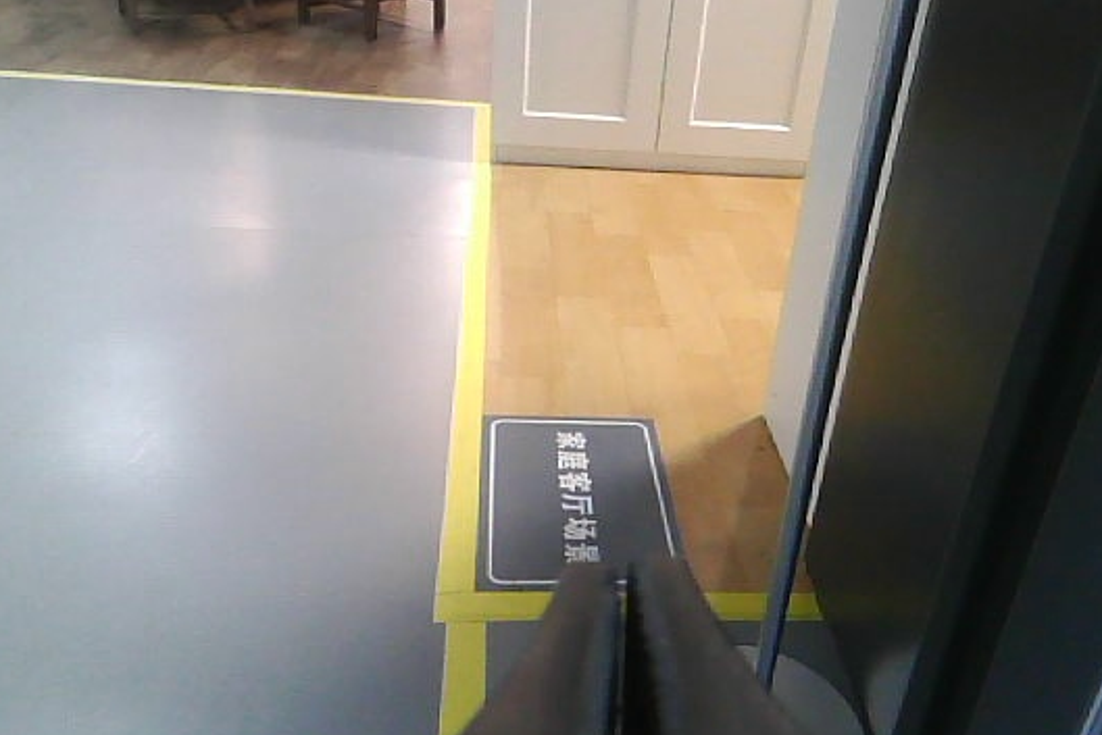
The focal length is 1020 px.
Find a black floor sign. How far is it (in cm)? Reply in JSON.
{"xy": [575, 490], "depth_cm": 168.4}
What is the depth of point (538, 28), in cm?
293.1
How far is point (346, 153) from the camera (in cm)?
304.7
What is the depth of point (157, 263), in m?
2.33
